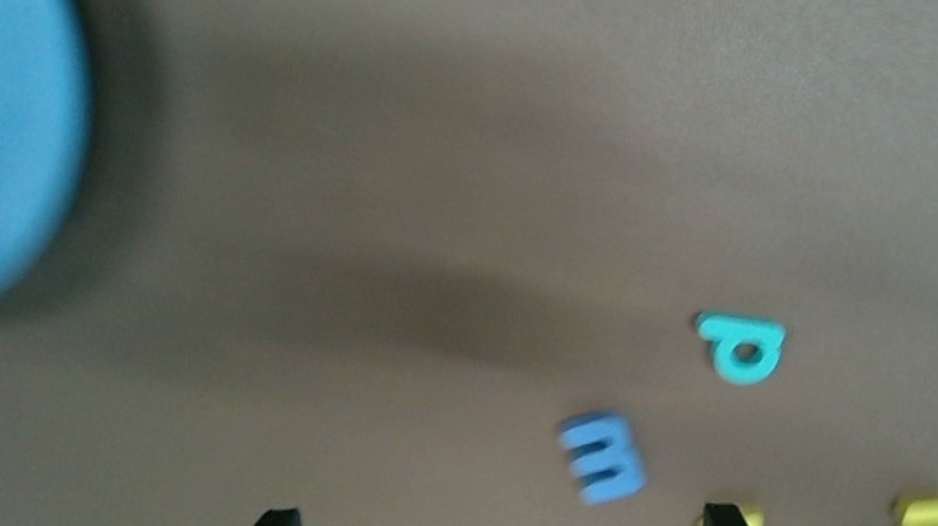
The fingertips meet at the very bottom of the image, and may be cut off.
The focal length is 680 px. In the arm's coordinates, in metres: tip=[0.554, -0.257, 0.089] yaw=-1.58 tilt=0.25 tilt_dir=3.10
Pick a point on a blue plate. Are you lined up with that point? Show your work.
Blue plate: at (21, 134)
Going straight down, the gripper lands at: (523, 339)
Gap right in the image ≈ -0.166 m
Gap up in the image ≈ 0.082 m
Image right, in the arm's axes = (cos(yaw), sin(yaw)) = (cos(-1.58), sin(-1.58)) = (-0.009, -1.000)
Image up, in the arm's axes = (-sin(yaw), cos(yaw)) = (1.000, -0.009)
Move = gap right * image right + gap up * image up = -0.166 * (-0.009, -1.000) + 0.082 * (1.000, -0.009) = (0.083, 0.165) m
New position = tip + move = (0.554, -0.257) + (0.083, 0.165) = (0.637, -0.092) m
Distance to move = sqrt(0.083^2 + 0.165^2) = 0.185 m
Lined up (within 0.02 m)? 0.185 >= 0.02, so no
